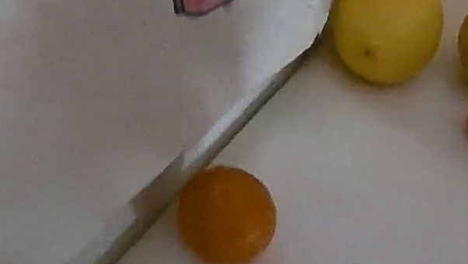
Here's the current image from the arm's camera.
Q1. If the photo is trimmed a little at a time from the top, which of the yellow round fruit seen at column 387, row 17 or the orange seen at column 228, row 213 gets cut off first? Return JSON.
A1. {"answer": "the yellow round fruit"}

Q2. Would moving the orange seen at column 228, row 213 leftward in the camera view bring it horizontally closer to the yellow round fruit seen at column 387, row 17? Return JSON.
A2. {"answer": "no"}

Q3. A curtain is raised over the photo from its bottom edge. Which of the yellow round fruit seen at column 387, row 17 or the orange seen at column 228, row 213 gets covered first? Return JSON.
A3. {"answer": "the orange"}

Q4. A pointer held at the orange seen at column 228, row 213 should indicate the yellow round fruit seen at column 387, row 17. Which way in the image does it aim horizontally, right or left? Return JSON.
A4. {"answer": "right"}

